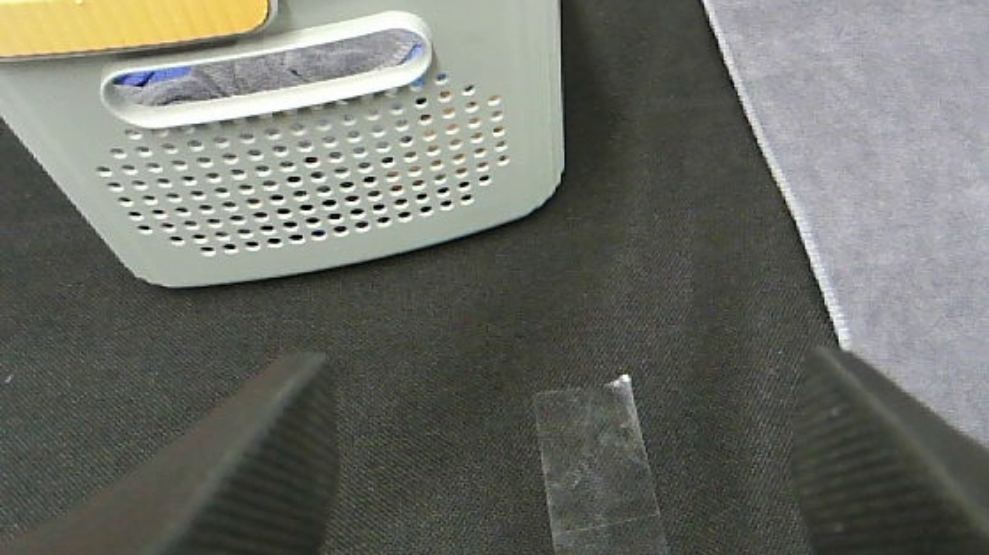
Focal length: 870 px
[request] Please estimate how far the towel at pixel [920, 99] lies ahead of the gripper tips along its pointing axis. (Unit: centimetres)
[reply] I'd say 37.5 centimetres.
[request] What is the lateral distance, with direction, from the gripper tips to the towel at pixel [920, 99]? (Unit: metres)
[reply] Probably 0.207 metres right.
